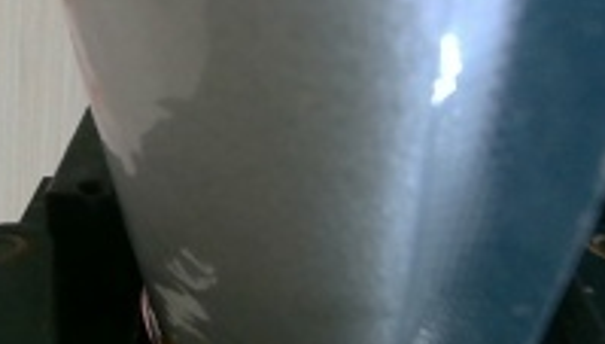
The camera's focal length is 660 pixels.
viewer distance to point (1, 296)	2.5 inches.
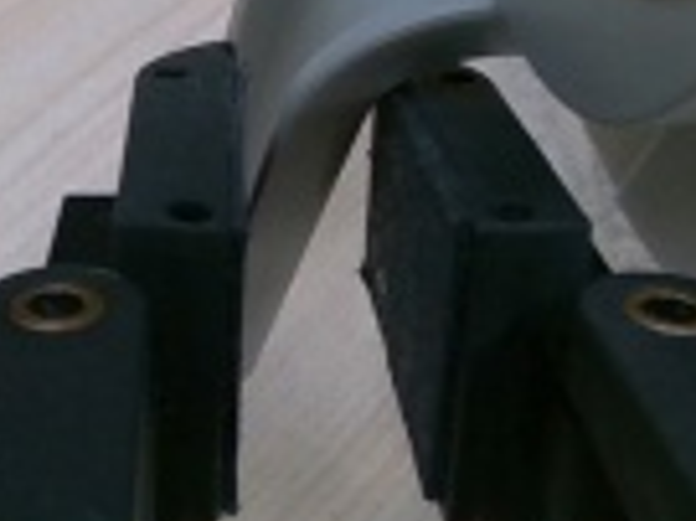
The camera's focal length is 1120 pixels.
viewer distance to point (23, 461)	2.4 inches.
